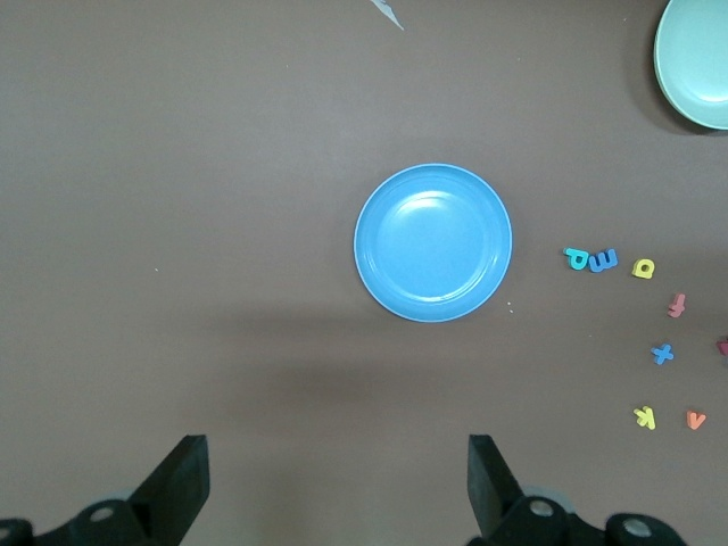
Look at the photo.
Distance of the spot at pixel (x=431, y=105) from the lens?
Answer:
around 54.5 cm
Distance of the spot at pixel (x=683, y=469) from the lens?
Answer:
around 63.9 cm
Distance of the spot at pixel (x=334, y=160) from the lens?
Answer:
around 55.1 cm
